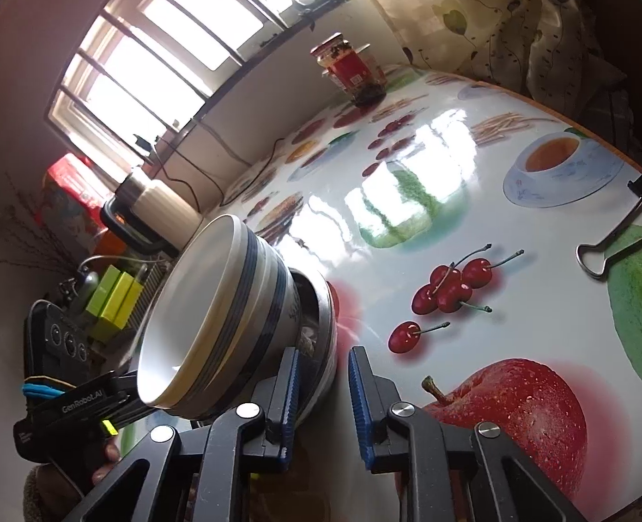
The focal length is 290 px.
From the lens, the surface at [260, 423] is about 70 mm away.
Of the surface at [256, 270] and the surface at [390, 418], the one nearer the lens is the surface at [390, 418].
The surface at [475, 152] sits 187 mm from the camera.
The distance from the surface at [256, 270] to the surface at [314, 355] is 46 mm.
